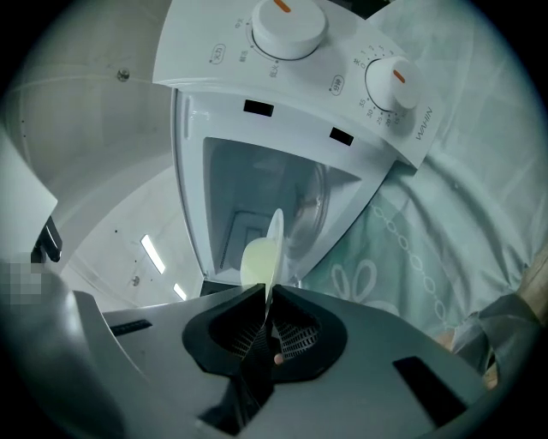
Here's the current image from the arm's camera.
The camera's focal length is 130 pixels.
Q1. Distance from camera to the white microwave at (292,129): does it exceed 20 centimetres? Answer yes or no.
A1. no

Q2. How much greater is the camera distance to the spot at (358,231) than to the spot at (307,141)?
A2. about 7.5 centimetres

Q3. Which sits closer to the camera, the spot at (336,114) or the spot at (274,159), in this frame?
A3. the spot at (336,114)

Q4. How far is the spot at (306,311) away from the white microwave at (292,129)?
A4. about 13.4 centimetres

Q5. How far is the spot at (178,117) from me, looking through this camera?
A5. about 8.2 centimetres

